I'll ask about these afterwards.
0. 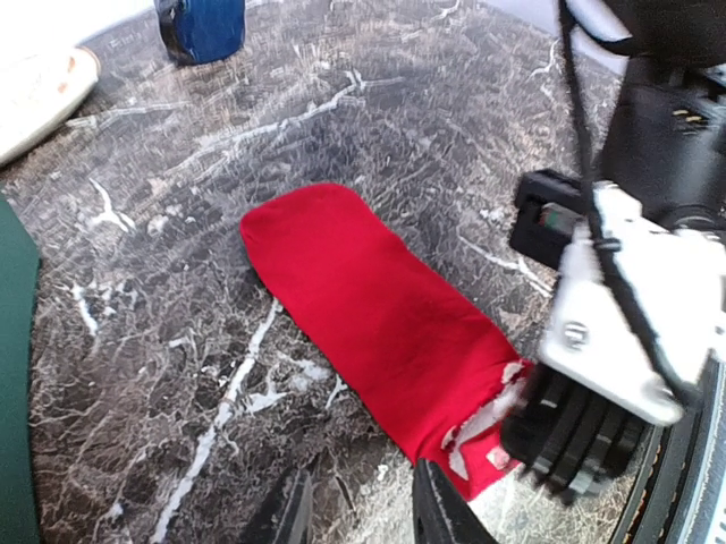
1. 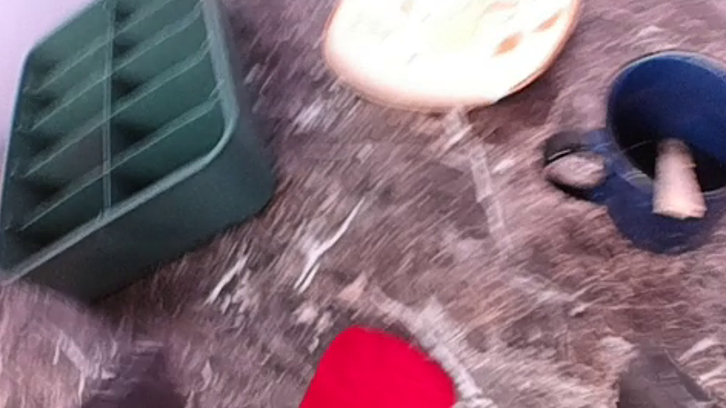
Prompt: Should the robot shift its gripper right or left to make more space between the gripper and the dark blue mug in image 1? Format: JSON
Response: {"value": "left"}

